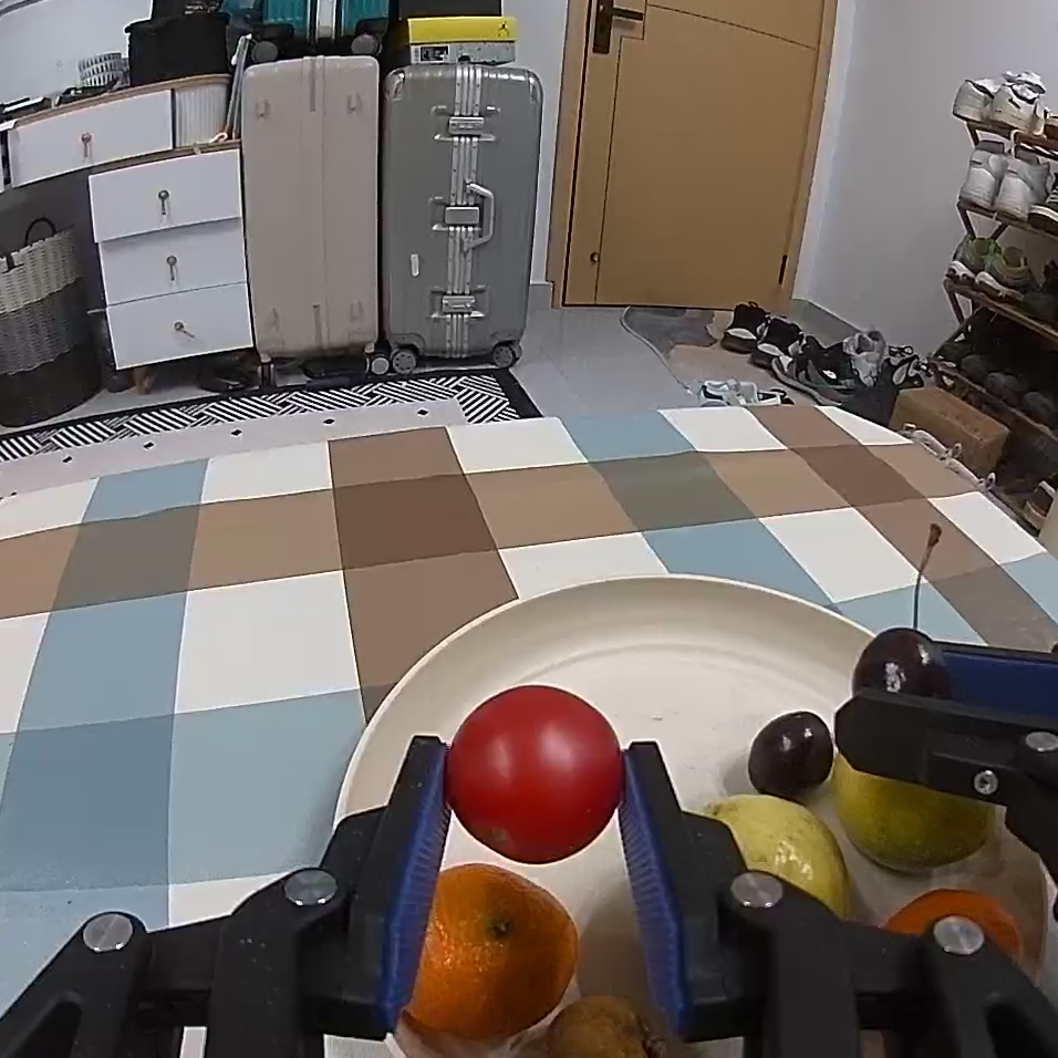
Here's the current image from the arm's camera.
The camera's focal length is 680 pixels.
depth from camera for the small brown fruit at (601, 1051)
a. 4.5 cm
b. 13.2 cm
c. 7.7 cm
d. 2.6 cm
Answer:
b. 13.2 cm
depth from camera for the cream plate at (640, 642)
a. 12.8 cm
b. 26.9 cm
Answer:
b. 26.9 cm
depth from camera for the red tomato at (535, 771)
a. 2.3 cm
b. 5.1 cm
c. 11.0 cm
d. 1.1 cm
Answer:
c. 11.0 cm
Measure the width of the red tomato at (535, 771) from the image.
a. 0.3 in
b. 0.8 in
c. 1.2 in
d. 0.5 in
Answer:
c. 1.2 in
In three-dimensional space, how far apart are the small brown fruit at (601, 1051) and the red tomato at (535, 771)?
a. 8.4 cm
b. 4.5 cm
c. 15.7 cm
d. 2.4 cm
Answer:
a. 8.4 cm
